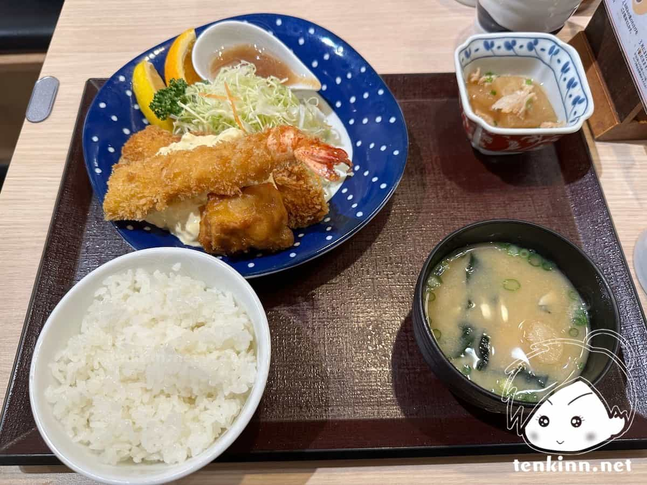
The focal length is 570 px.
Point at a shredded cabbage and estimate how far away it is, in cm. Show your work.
Position in the image: (247, 104)
Edges: (180, 101), (322, 113)
Apparent size = √((322 - 180)² + (113 - 101)²) = 143 px
Real size ≈ 11.7 cm
Depth = focal length · real size / apparent size = 570 · 11.7 / 143 = 46.6 cm
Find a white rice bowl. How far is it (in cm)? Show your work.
Position in the image: (154, 368)
Edges: (67, 432), (239, 307)
Apparent size = √((239 - 67)² + (432 - 307)²) = 213 px
Real size ≈ 11.8 cm
Depth = focal length · real size / apparent size = 570 · 11.8 / 213 = 31.6 cm
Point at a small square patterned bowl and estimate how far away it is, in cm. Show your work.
Position in the image: (528, 64)
Edges: (456, 72), (592, 101)
Apparent size = √((592 - 456)² + (101 - 72)²) = 139 px
Real size ≈ 10.8 cm
Depth = focal length · real size / apparent size = 570 · 10.8 / 139 = 44.3 cm
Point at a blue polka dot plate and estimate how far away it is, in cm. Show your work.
Position in the image: (344, 104)
Edges: (83, 145), (406, 138)
Apparent size = √((406 - 83)² + (145 - 138)²) = 323 px
Real size ≈ 24.9 cm
Depth = focal length · real size / apparent size = 570 · 24.9 / 323 = 43.9 cm
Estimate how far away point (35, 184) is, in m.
0.45
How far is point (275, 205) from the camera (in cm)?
39.2
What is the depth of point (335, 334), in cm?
38.1
